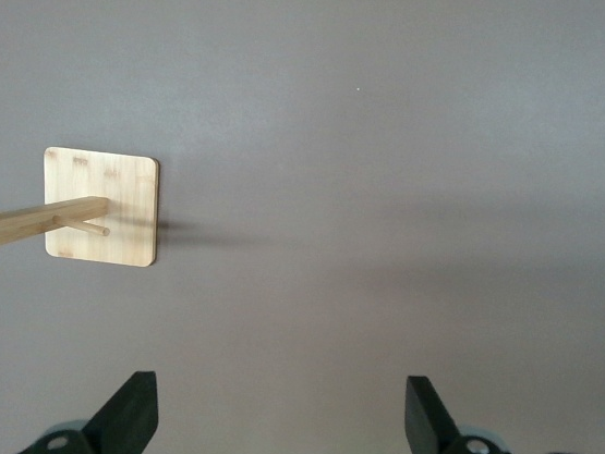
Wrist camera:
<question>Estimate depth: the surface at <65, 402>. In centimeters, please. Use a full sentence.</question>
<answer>The surface at <65, 402> lies at roughly 68.1 centimetres from the camera.</answer>
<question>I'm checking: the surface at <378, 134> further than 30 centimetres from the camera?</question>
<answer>yes</answer>
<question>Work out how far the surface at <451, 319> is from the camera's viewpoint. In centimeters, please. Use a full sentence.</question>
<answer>The surface at <451, 319> has a depth from the camera of 63.4 centimetres.</answer>
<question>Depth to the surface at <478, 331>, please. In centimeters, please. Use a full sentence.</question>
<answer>The estimated depth of the surface at <478, 331> from the camera is 63.5 centimetres.</answer>
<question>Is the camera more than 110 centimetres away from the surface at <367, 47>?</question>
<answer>no</answer>
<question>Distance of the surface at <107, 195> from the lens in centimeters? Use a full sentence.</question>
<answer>From the lens, the surface at <107, 195> is about 61.3 centimetres away.</answer>
